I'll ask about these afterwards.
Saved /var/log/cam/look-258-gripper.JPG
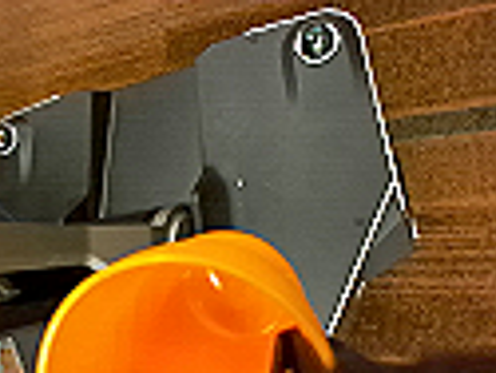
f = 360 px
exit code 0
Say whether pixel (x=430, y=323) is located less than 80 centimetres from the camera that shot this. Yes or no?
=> yes
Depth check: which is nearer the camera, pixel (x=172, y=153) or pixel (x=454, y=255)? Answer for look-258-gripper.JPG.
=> Pixel (x=172, y=153) is nearer the lens.
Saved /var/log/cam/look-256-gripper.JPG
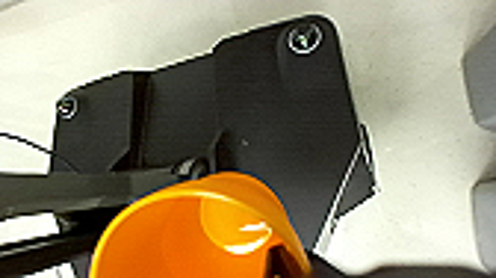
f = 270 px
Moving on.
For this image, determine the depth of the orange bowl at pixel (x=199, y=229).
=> Roughly 17.3 centimetres.
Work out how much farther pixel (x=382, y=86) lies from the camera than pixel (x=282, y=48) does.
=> That's about 20.7 centimetres.
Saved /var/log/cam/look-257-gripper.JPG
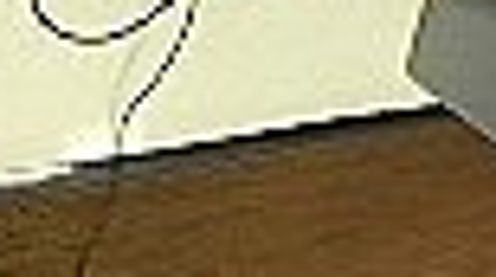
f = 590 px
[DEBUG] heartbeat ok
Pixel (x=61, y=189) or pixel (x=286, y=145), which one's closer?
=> The closer one is pixel (x=61, y=189).
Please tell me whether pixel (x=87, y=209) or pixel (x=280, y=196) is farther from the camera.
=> That's pixel (x=280, y=196).
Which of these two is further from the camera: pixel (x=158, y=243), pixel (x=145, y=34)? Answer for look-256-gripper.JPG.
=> Pixel (x=145, y=34).
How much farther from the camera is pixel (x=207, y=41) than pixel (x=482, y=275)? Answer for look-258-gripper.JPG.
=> Pixel (x=207, y=41) sits 18.3 centimetres further back.
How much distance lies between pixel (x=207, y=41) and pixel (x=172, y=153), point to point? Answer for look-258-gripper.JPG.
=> Somewhere around 37.8 centimetres.
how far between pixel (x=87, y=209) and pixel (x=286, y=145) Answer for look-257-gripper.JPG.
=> Looks like 36.4 centimetres.
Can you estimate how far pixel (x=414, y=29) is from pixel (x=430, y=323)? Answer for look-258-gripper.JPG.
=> Looks like 52.0 centimetres.
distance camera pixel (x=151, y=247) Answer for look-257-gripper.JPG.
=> Somewhere near 100.7 centimetres.
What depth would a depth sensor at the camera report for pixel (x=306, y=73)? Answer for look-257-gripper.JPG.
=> Estimated at 98.8 centimetres.
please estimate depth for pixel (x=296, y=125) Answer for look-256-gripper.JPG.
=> Depth: 42.8 centimetres.
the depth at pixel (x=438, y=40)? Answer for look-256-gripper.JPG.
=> Depth: 65.6 centimetres.
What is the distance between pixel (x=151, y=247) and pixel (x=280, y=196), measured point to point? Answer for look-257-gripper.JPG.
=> About 25.9 centimetres.
